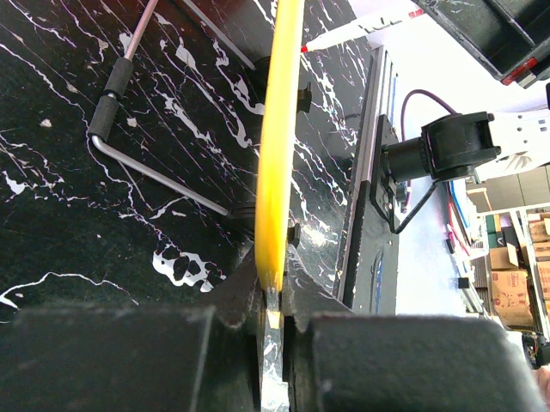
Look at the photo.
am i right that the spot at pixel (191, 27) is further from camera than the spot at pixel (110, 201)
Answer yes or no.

Yes.

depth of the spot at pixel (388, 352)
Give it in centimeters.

3.2

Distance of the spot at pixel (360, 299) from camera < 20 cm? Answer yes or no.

No.

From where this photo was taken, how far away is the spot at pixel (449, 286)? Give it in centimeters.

74.6

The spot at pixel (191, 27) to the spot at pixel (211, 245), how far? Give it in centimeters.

17.3

